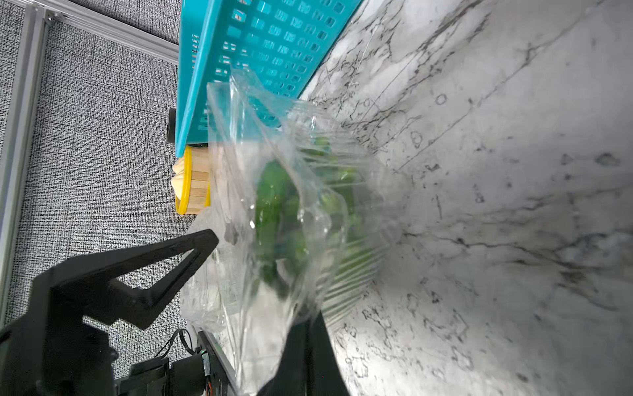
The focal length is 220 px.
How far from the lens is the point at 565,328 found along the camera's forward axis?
0.081 meters

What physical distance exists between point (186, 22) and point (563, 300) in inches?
17.67

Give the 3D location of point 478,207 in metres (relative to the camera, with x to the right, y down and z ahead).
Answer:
(0.081, 0.007, 0.105)

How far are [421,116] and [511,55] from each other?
43 mm

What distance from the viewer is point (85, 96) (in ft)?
1.998

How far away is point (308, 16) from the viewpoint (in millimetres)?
165

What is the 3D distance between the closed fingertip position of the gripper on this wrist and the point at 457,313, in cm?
7.5

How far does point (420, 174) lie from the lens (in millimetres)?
130

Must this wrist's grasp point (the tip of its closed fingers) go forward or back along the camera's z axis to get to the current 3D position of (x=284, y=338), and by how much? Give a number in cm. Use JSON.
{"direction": "back", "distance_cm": 2.3}

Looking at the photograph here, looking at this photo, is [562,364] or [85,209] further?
[85,209]

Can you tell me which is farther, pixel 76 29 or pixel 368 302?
pixel 76 29

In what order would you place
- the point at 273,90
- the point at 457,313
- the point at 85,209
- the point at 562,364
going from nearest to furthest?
1. the point at 562,364
2. the point at 457,313
3. the point at 273,90
4. the point at 85,209

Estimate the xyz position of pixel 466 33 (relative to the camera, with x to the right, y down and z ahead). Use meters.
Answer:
(0.083, -0.077, 0.115)

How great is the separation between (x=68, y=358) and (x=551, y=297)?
21.1 cm

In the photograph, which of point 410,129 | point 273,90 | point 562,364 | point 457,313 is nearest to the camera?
point 562,364

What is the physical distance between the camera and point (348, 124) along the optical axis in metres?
0.182

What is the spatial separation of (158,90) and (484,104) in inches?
34.27

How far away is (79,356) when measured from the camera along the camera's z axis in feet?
0.363

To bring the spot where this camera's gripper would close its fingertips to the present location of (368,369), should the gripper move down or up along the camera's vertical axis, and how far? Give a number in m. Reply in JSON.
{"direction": "down", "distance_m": 0.060}

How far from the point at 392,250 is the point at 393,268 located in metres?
0.010

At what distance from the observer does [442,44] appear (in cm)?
12.5

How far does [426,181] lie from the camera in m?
0.126

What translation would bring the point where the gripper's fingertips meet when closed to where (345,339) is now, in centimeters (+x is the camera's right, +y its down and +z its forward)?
(2.8, 5.3, 7.2)

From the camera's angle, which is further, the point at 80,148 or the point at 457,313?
the point at 80,148

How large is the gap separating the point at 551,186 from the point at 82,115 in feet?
2.940

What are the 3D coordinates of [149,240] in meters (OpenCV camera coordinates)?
(-0.466, 0.134, 0.655)

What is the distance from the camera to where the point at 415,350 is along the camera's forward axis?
12.4cm
